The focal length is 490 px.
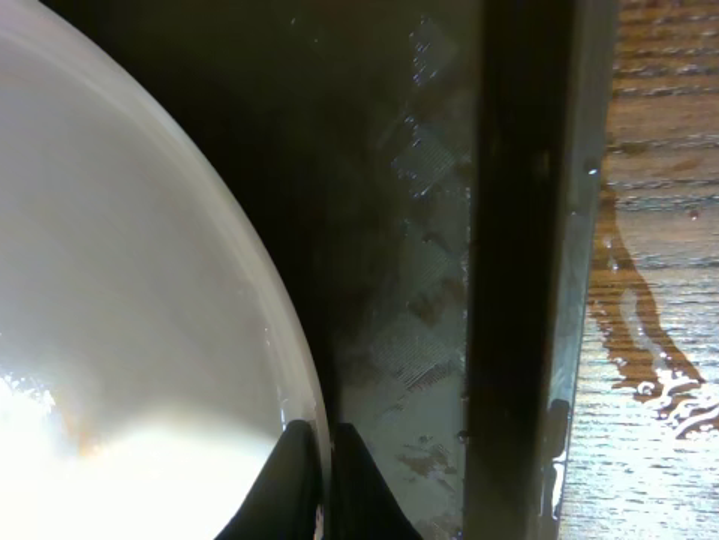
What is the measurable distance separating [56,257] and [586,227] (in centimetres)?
10.1

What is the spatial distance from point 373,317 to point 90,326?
2.34 inches

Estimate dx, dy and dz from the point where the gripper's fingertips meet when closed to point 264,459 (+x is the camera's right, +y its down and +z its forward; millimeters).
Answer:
(-13, 6, 9)

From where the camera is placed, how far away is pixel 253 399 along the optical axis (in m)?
0.100

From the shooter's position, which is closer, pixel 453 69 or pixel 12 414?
pixel 453 69

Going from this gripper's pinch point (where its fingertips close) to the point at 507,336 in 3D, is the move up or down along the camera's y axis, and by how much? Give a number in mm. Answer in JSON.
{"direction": "up", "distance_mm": 22}

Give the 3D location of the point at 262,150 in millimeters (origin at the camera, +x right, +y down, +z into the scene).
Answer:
(-18, -22, 87)

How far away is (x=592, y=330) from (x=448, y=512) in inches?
1.90

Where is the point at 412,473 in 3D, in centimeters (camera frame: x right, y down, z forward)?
(1.1, 4.3, 10.3)

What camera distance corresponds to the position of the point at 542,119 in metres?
0.082

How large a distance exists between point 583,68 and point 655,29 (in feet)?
0.040

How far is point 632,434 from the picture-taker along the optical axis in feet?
0.321

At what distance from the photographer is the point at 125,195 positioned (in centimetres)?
8.9

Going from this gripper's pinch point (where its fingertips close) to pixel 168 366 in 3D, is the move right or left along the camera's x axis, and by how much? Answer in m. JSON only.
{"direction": "left", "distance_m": 0.032}

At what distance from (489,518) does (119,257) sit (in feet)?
0.306

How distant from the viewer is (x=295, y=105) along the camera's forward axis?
8.5cm

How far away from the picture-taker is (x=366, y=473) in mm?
71

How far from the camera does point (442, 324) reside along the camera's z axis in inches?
3.68

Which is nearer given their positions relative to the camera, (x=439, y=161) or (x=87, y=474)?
(x=439, y=161)

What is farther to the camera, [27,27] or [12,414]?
[12,414]

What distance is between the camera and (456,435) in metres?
0.099

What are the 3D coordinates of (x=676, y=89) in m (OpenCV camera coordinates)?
(0.050, -0.029, 0.081)

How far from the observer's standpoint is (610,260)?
0.089 m

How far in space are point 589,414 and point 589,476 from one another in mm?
14

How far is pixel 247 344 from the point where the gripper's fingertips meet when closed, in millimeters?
24
